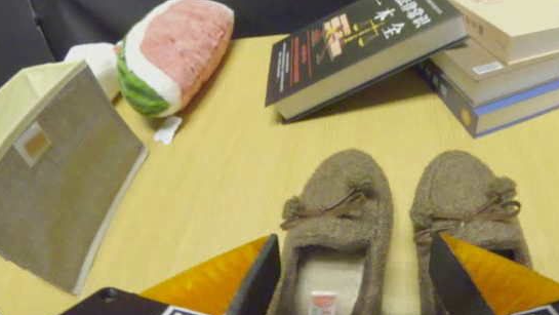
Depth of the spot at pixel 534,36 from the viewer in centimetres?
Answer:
Approximately 23.9 centimetres.
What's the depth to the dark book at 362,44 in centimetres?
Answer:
Approximately 35.7 centimetres.
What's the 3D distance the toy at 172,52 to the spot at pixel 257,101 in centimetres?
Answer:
Approximately 15.4 centimetres.
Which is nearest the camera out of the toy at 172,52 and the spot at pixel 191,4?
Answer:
The toy at 172,52.
